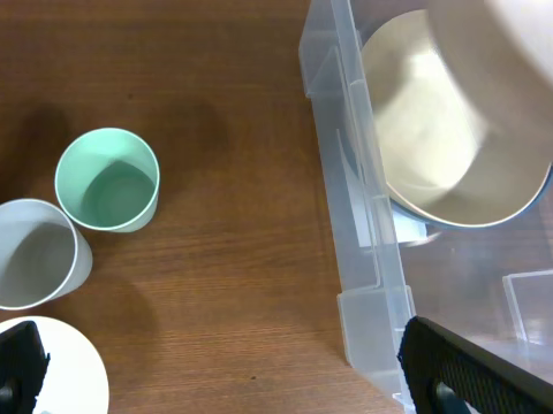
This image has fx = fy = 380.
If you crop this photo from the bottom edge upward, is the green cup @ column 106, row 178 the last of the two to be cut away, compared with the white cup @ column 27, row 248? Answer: yes
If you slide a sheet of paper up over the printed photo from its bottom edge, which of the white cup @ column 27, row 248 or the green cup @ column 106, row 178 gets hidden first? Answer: the white cup
